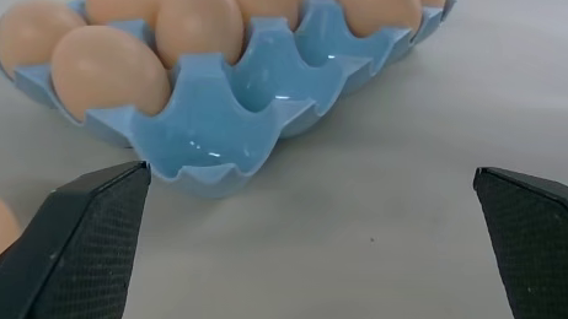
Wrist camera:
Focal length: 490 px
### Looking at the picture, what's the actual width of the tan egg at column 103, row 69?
3.9 centimeters

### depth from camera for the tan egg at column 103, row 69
17.1 centimeters

